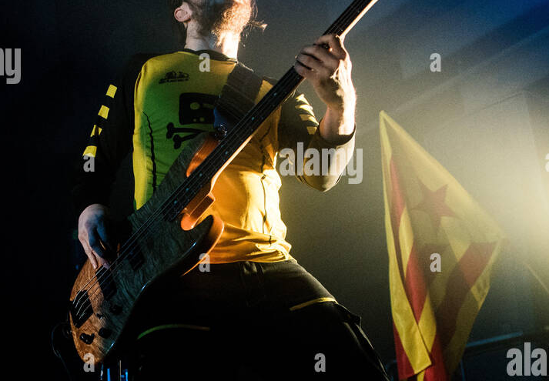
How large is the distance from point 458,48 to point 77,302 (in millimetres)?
4793

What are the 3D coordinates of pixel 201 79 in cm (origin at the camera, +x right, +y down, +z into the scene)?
(-23, -35, 233)

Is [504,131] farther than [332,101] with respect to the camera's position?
Yes

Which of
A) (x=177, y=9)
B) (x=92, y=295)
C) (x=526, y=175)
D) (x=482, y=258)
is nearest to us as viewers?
(x=92, y=295)

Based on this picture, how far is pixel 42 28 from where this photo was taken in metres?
5.19

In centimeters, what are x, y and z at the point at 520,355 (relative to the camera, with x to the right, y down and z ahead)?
(189, 127, 546)

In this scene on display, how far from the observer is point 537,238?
226 inches

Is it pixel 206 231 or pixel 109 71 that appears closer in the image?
pixel 206 231

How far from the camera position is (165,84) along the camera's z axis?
90.0 inches

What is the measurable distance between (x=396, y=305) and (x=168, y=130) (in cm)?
313

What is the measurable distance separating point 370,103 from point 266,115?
4361 mm

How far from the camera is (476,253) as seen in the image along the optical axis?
5.03m

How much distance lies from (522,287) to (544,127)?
153 centimetres

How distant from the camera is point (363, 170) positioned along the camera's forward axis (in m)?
6.57

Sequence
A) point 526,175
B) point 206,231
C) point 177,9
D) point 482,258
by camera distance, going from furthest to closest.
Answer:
point 526,175 > point 482,258 > point 177,9 > point 206,231

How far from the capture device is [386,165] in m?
5.52

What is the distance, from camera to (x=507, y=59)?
20.9ft

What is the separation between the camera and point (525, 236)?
5805 mm

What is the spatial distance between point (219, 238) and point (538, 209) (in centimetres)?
449

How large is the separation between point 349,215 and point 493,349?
165 centimetres

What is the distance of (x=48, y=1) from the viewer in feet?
16.3

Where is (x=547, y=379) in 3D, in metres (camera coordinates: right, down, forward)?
(2.02, 1.40, 5.23)

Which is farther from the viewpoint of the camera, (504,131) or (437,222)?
(504,131)
